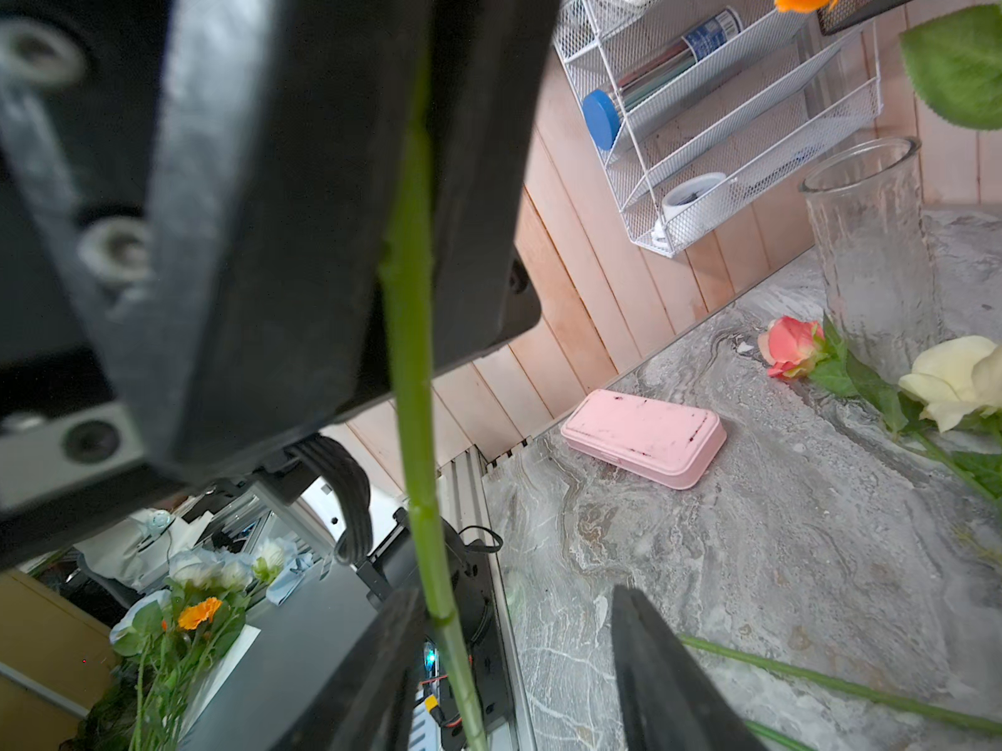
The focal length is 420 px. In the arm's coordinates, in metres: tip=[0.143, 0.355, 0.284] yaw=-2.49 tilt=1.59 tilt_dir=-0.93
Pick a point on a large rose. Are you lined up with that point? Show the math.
Large rose: pixel (967, 377)
Where the gripper would land, going straight down: below the image
Gap right in the image ≈ 0.263 m
Gap up in the image ≈ 0.223 m
Image right, in the arm's axes = (cos(yaw), sin(yaw)) = (cos(-2.49), sin(-2.49)) = (-0.795, -0.606)
Image up, in the arm's axes = (-sin(yaw), cos(yaw)) = (0.606, -0.795)
Move = gap right * image right + gap up * image up = 0.263 * (-0.795, -0.606) + 0.223 * (0.606, -0.795) = (-0.074, -0.337) m
Target = tip + move = (0.143, 0.355) + (-0.074, -0.337) = (0.069, 0.018) m
Length of the move = sqrt((-0.074)^2 + (-0.337)^2) = 0.345 m
Lined up (within 0.02 m)? 0.345 >= 0.02, so no
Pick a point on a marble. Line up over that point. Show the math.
Marble: pixel (830, 559)
Where the gripper would land, going straight down: below the image
Gap right in the image ≈ 0.116 m
Gap up in the image ≈ 0.170 m
Image right, in the arm's axes = (cos(yaw), sin(yaw)) = (cos(-2.49), sin(-2.49)) = (-0.795, -0.606)
Image up, in the arm's axes = (-sin(yaw), cos(yaw)) = (0.606, -0.795)
Move = gap right * image right + gap up * image up = 0.116 * (-0.795, -0.606) + 0.170 * (0.606, -0.795) = (0.011, -0.205) m
Target = tip + move = (0.143, 0.355) + (0.011, -0.205) = (0.154, 0.150) m
Length of the move = sqrt(0.011^2 + (-0.205)^2) = 0.205 m
Lined up before the move (within 0.02 m)? 0.205 >= 0.02, so no
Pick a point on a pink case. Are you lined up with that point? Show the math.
Pink case: pixel (659, 439)
Where the gripper would land, going straight down: below the image
Gap right in the image ≈ 0.040 m
Gap up in the image ≈ 0.329 m
Image right, in the arm's axes = (cos(yaw), sin(yaw)) = (cos(-2.49), sin(-2.49)) = (-0.795, -0.606)
Image up, in the arm's axes = (-sin(yaw), cos(yaw)) = (0.606, -0.795)
Move = gap right * image right + gap up * image up = 0.040 * (-0.795, -0.606) + 0.329 * (0.606, -0.795) = (0.168, -0.286) m
Target = tip + move = (0.143, 0.355) + (0.168, -0.286) = (0.311, 0.069) m
Length of the move = sqrt(0.168^2 + (-0.286)^2) = 0.332 m
Lined up (within 0.02 m)? 0.332 >= 0.02, so no
